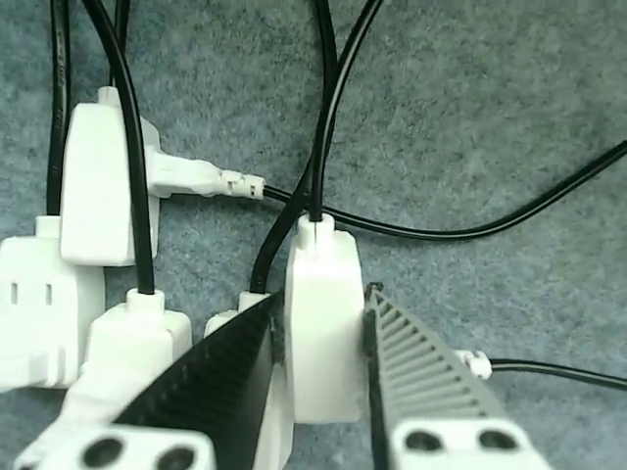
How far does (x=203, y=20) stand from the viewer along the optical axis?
0.16m

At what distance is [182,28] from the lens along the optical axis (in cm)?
15.9

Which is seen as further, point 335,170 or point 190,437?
point 335,170

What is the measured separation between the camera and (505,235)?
0.15 metres

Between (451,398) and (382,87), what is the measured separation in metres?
0.10

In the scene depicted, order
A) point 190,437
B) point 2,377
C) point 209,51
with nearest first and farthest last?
point 190,437, point 2,377, point 209,51

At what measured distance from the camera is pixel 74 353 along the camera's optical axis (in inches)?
5.56

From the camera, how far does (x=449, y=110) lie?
0.15m

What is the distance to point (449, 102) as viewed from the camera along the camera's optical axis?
0.488ft

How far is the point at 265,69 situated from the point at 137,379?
11.0 cm

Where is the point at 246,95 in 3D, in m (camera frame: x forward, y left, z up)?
(0.157, 0.024, 0.050)

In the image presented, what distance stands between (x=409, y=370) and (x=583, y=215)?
0.301 ft

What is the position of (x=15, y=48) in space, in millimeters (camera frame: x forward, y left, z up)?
(167, 114, 71)

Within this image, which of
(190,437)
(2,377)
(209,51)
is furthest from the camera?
(209,51)

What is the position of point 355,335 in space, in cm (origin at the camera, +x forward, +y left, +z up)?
(11.8, -1.1, -2.7)

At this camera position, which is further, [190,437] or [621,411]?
[621,411]

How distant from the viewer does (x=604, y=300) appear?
0.14 m

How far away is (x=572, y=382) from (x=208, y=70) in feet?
0.54

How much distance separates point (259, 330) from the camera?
112mm

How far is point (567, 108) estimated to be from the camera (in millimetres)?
144

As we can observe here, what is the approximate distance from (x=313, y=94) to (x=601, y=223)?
0.10m

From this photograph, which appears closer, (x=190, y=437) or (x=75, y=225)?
(x=190, y=437)

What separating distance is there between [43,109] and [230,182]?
0.08 metres
